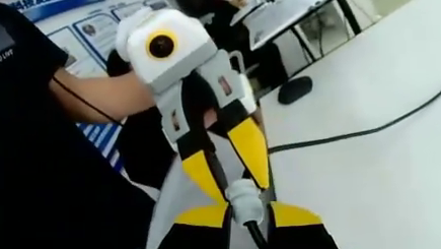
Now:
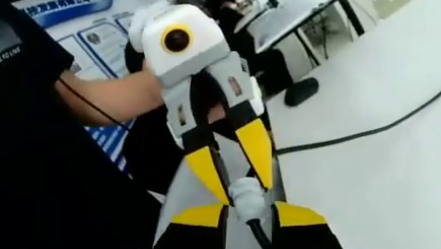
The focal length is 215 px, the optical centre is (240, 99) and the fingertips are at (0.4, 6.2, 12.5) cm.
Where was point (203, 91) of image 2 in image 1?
[194, 95]
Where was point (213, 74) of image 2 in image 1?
[203, 75]
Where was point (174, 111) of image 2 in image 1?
[168, 116]
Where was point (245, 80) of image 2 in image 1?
[235, 79]
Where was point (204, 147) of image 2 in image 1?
[199, 152]
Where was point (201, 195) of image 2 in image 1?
[195, 193]
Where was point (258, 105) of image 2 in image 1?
[249, 103]
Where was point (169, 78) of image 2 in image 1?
[159, 85]
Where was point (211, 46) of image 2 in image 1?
[197, 48]
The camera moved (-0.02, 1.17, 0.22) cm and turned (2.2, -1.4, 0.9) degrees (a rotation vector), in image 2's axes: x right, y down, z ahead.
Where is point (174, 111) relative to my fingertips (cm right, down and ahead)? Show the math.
In image 1: (168, 116)
Lens distortion: small
Corrected for the turn = (168, 116) rotated by (-2.2, 1.4, -0.9) degrees = (174, 125)
Disparity in y = 125 - 111 = 14 px
Pixels from centre = 125 - 99 = 26 px
Depth = (focal length * move down - pixels from centre * move ahead) / disparity = (215 * 1.17 - 26 * 0.22) / 14 = (251.55 - 5.72) / 14 = 245.83 / 14 = 17.6 cm
Right of the camera ≈ -5.6 cm
Down from the camera ≈ 1.0 cm
Offset = (right, down, depth) - fingertips = (-5.6, 1.0, 17.6) - (0.4, 6.2, 12.5) = (-6.0, -5.2, 5.1) cm
Is that point where the fingertips would close? no
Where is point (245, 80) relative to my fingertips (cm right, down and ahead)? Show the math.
In image 1: (235, 79)
Lens distortion: small
Corrected for the turn = (235, 79) rotated by (-2.2, 1.4, -0.9) degrees = (240, 87)
Disparity in y = 87 - 80 = 7 px, too small to triangulate
Depth ≈ 17.7 cm
Right of the camera = (x - centre x) * depth / focal length = (245 - 240) * 17.7 / 215 = 0.4 cm
Down from the camera = (y - centre y) * depth / focal length = (80 - 99) * 17.7 / 215 = -1.6 cm
Offset = (right, down, depth) - fingertips = (0.4, -1.6, 17.7) - (0.4, 6.2, 12.5) = (0.0, -7.8, 5.2) cm
Is that point where the fingertips would close? no
